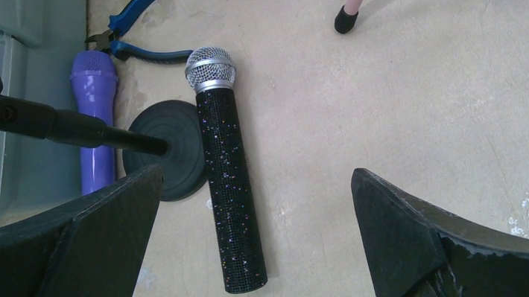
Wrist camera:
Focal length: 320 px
Prompt: Fingertips: closer than 0.7 meters to the blue-handled pliers?
Options: No | Yes
Response: Yes

Prompt: Must the jaws be moved left so they line up with the black-silver microphone at (209, 70)?
Options: Yes | No
Response: Yes

Prompt: Estimate how far the purple microphone at (93, 74) sits to the left or right of the gripper tips.
Options: left by 0.188 meters | right by 0.188 meters
Response: left by 0.188 meters

Prompt: How far must the end effector move forward until its tips are level with the black-silver microphone at (209, 70)?
Options: 0.094 meters | 0.162 meters
Response: 0.162 meters

Prompt: Project the fingertip-to-purple microphone at (93, 74) vector onto the approach axis: how long is it?
Options: 0.190 meters | 0.293 meters
Response: 0.190 meters

